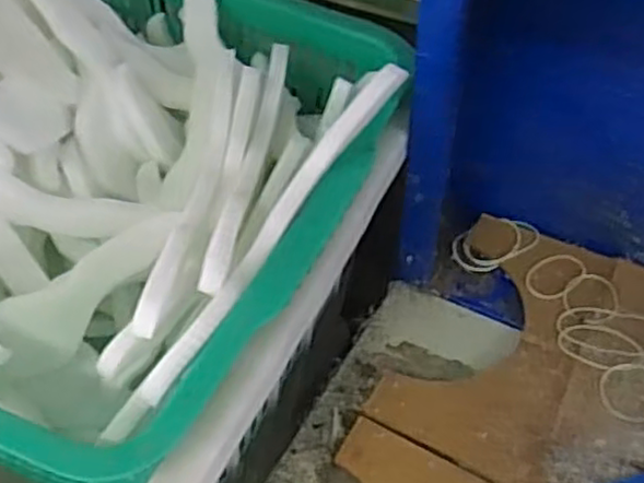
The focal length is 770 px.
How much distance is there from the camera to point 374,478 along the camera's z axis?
21.47 inches

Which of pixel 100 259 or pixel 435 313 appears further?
pixel 435 313

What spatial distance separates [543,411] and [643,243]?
0.596 ft

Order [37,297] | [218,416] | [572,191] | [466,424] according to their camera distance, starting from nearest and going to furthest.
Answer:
[218,416] < [37,297] < [466,424] < [572,191]

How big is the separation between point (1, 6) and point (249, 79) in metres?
0.180

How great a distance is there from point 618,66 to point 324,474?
37.1 cm

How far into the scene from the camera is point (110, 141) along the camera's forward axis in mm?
567

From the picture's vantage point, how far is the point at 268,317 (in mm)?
441

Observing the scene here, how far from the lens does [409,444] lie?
563 mm

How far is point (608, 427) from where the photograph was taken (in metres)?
0.567

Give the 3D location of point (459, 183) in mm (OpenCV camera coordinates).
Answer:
(121, -52, 680)

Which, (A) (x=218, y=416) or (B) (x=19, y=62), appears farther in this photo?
(B) (x=19, y=62)

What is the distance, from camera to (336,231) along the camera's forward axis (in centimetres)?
48.5

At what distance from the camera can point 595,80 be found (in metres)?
0.592

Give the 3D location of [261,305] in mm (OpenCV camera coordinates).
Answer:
(-35, 37, 441)

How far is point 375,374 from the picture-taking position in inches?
24.19

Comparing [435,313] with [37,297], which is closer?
[37,297]

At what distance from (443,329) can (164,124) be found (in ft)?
0.926

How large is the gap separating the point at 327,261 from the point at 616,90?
273 mm

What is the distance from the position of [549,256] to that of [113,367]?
41.0cm

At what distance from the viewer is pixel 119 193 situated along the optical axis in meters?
0.574

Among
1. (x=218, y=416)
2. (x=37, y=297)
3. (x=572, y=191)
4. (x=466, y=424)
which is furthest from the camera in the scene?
(x=572, y=191)

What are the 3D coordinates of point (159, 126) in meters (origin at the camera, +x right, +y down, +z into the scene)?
(-0.125, -0.089, 0.586)
